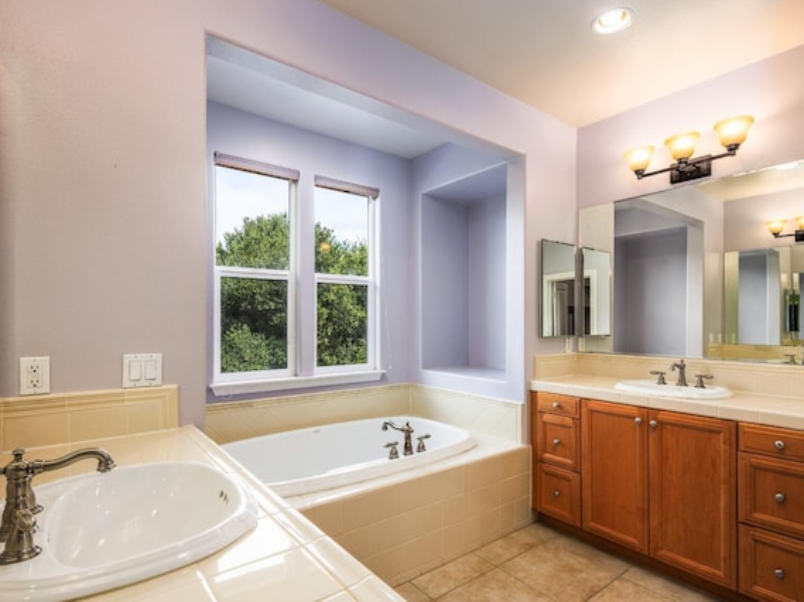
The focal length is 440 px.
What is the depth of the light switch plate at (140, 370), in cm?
150.1
